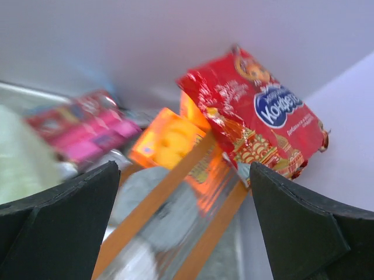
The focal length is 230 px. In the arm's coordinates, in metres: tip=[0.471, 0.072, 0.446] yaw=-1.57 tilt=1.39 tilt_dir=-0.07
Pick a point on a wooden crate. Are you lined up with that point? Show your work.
Wooden crate: pixel (169, 222)
Going straight down, the gripper lands at: (139, 210)
Gap right in the image ≈ 0.045 m
Gap up in the image ≈ -0.006 m
Image right, in the arm's axes = (cos(yaw), sin(yaw)) = (cos(-1.57), sin(-1.57)) = (0.001, -1.000)
Image up, in the arm's axes = (-sin(yaw), cos(yaw)) = (1.000, 0.001)
Move = gap right × image right + gap up × image up = 0.045 × (0.001, -1.000) + (-0.006) × (1.000, 0.001) = (-0.006, -0.045) m
Goal = tip + move = (0.471, 0.072) + (-0.006, -0.045) = (0.465, 0.027) m
Distance to move = √((-0.006)² + (-0.045)²) = 0.045 m
Lined up (within 0.02 m)? 0.045 ≥ 0.02, so no
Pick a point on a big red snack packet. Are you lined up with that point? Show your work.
Big red snack packet: pixel (257, 110)
Going straight down, the gripper lands at: (139, 210)
Gap right in the image ≈ 0.140 m
Gap up in the image ≈ 0.138 m
Image right, in the arm's axes = (cos(yaw), sin(yaw)) = (cos(-1.57), sin(-1.57)) = (0.001, -1.000)
Image up, in the arm's axes = (-sin(yaw), cos(yaw)) = (1.000, 0.001)
Move = gap right × image right + gap up × image up = 0.140 × (0.001, -1.000) + 0.138 × (1.000, 0.001) = (0.138, -0.140) m
Goal = tip + move = (0.471, 0.072) + (0.138, -0.140) = (0.609, -0.068) m
Distance to move = √(0.138² + (-0.140)²) = 0.197 m
Lined up (within 0.02 m)? 0.197 ≥ 0.02, so no
